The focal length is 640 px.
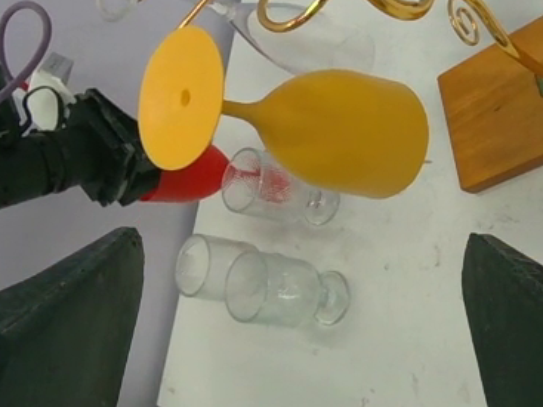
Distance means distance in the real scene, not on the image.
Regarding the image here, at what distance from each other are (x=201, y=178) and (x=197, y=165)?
0.019m

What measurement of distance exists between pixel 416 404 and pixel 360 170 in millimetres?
284

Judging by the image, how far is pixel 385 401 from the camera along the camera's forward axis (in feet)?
1.983

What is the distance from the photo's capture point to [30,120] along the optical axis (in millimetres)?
606

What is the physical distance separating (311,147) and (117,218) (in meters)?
0.548

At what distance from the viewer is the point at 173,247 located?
3.027ft

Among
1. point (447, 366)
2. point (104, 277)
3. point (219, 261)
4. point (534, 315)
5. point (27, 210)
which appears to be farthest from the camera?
point (27, 210)

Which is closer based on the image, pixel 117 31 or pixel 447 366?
pixel 447 366

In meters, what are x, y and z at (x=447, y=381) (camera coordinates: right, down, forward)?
(0.153, 0.153, 0.557)

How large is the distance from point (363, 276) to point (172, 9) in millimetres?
479

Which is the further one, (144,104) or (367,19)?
(367,19)

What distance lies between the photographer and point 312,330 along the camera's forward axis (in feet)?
2.289

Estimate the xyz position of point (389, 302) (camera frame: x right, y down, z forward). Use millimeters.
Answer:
(115, 95, 622)

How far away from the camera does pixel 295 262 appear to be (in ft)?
2.121

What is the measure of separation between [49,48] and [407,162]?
55.6 cm

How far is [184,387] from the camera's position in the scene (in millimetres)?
861

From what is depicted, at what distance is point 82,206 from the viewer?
32.91 inches

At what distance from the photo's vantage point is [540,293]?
100 millimetres

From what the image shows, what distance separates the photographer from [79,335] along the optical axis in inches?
4.39

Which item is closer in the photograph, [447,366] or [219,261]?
[447,366]

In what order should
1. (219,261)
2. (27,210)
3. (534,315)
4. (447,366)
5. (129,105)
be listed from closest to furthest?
(534,315)
(447,366)
(219,261)
(27,210)
(129,105)

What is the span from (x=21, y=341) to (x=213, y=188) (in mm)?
629

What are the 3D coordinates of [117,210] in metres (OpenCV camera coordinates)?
(-0.202, 0.009, 0.868)
